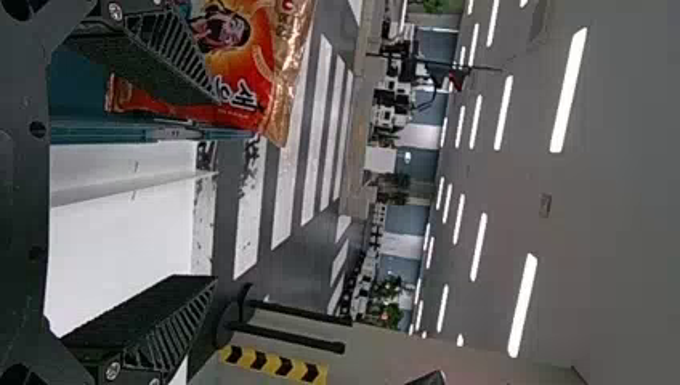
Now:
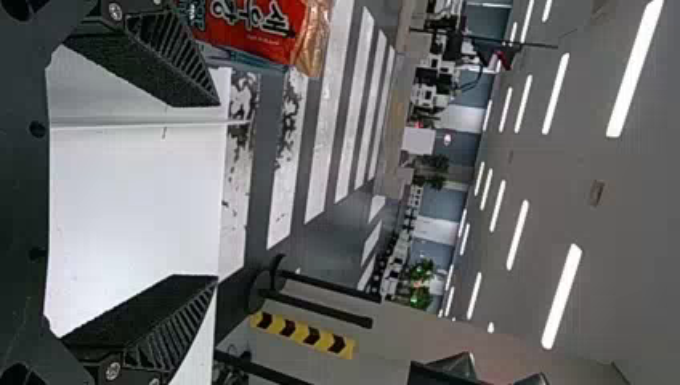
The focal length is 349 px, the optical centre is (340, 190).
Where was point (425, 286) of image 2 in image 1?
[395, 302]
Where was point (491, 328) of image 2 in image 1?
[460, 340]
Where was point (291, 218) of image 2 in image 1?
[257, 246]
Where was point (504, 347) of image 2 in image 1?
[473, 360]
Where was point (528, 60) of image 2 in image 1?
[477, 81]
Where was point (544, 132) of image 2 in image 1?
[496, 148]
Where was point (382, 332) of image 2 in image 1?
[355, 357]
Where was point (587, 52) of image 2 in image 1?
[528, 75]
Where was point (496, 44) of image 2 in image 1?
[447, 67]
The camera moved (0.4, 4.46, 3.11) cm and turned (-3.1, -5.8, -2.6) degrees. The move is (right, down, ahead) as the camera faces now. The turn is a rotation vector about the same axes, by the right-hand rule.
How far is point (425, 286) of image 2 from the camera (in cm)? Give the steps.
Same point in image 1: (395, 302)
Lens distortion: small
With the camera's turn undone = (395, 302) rotated by (3.1, 5.8, 2.6) degrees = (426, 287)
Shift in x = 426 - 425 = 1 px, too small to triangulate
Depth: about 1037.6 cm
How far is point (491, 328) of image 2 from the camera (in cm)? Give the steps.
Same point in image 1: (460, 340)
Lens distortion: small
With the camera's turn undone = (460, 340) rotated by (3.1, 5.8, 2.6) degrees = (491, 330)
Shift in y = 330 - 328 = 2 px, too small to triangulate
Depth: about 636.4 cm
